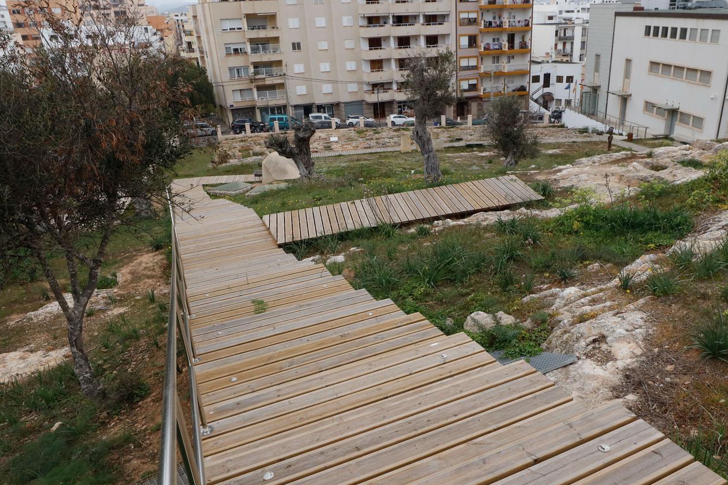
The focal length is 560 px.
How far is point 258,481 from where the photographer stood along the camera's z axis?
10.4ft

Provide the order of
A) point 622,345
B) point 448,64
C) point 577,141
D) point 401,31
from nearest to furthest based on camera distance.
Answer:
point 622,345, point 448,64, point 577,141, point 401,31

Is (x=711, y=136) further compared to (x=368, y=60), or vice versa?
(x=368, y=60)

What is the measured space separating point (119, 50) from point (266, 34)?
4660cm

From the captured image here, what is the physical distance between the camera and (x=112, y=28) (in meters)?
8.40

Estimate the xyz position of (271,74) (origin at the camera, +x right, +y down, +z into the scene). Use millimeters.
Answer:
(-8165, -15207, 52598)

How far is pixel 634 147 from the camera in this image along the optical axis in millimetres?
26958

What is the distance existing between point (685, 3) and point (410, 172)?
35.7 m

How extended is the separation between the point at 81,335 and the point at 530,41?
55695mm

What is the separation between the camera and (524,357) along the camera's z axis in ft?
17.1

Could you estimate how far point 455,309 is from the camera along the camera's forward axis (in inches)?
268

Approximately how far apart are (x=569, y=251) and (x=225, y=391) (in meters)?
5.31

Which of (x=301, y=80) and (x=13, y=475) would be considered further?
(x=301, y=80)

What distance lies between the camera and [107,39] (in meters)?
7.92

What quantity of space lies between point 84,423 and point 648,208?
28.2 ft

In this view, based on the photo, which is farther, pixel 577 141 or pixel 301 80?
pixel 301 80

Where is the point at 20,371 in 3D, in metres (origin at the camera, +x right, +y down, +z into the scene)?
(-4.82, 1.85, 8.34)

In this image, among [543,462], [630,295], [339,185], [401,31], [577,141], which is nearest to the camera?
[543,462]

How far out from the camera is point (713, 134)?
30.5 m

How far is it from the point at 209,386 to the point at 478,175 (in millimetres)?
14273

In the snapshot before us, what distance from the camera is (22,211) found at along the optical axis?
6337 mm

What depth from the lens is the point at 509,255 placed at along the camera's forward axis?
790cm

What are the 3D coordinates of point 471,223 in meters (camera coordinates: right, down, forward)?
(2.08, -0.35, 10.46)
